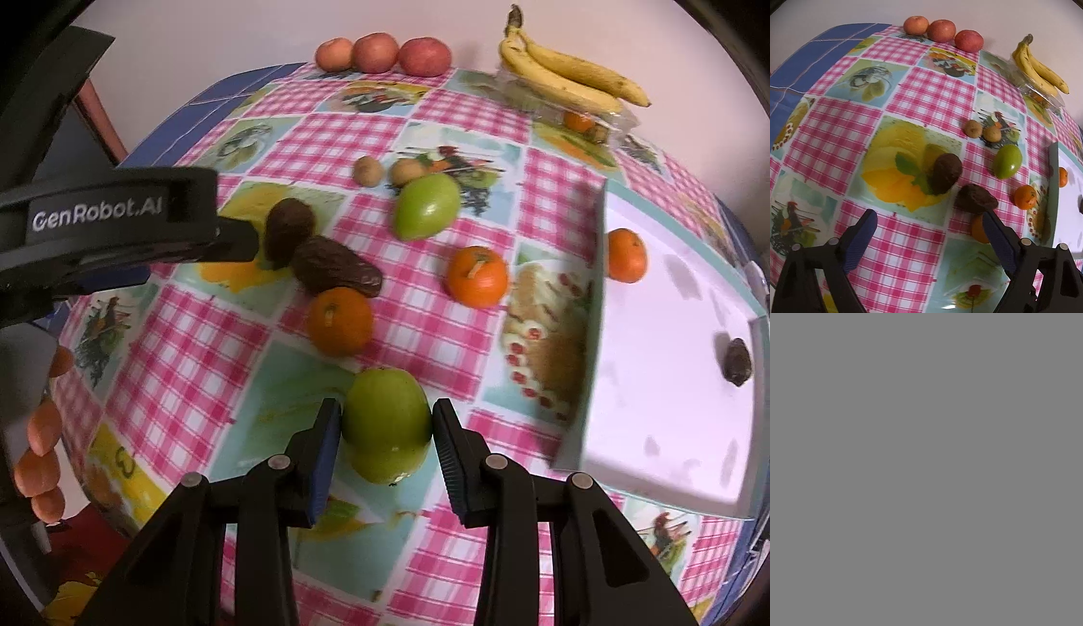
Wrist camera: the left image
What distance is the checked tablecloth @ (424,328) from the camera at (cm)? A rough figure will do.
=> Somewhere near 17 cm.
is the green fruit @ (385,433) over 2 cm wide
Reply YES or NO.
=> YES
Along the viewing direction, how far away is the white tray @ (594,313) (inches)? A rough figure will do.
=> Approximately 6 in.
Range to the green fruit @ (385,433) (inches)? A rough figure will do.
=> Its depth is about 4 in.
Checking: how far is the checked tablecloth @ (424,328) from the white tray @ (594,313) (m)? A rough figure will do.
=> I get 0.10 m.
